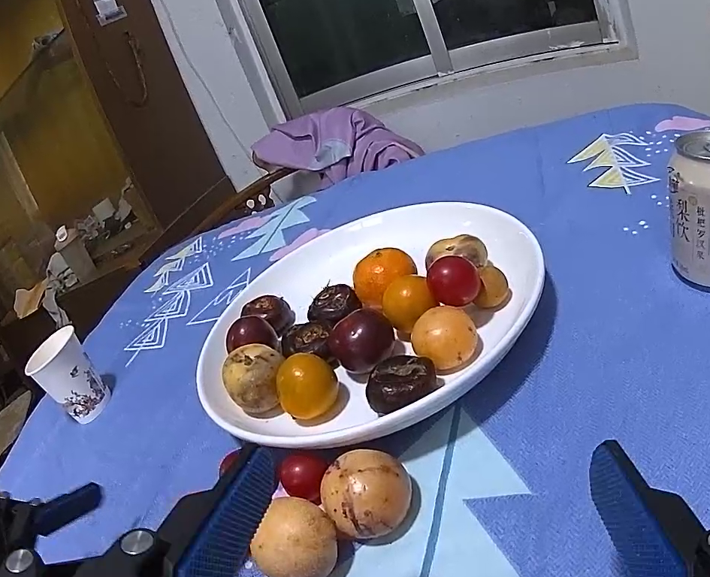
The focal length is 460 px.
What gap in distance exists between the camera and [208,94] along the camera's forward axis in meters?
1.42

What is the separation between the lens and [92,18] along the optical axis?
1.00 metres

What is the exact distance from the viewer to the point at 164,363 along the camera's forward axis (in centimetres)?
44.4

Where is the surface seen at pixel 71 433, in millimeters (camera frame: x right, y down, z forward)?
(-309, 142, 410)

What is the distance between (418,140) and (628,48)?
0.72 m

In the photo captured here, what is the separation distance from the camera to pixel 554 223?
36.3 cm

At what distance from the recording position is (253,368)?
0.28m

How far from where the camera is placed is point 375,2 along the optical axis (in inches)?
50.58

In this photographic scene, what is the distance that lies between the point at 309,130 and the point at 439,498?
1112 mm

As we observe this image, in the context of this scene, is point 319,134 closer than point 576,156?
No

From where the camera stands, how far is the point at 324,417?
272 mm

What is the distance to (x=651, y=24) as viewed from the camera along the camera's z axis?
966 millimetres

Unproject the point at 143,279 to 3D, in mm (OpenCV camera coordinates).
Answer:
(-348, -19, 702)

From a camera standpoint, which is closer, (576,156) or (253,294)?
(253,294)

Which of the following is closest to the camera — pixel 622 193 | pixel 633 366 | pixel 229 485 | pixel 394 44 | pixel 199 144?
pixel 229 485

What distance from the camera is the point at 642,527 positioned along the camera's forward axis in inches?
2.75

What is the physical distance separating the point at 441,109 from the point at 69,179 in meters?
1.42

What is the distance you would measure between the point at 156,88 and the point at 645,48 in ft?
4.80

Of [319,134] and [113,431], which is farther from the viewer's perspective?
[319,134]

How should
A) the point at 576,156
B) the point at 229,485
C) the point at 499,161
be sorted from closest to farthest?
the point at 229,485 < the point at 576,156 < the point at 499,161

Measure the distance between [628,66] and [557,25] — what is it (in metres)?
0.26

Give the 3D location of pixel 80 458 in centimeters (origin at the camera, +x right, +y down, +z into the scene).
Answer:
(-27.0, 15.2, 36.5)

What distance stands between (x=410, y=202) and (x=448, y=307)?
0.837 feet
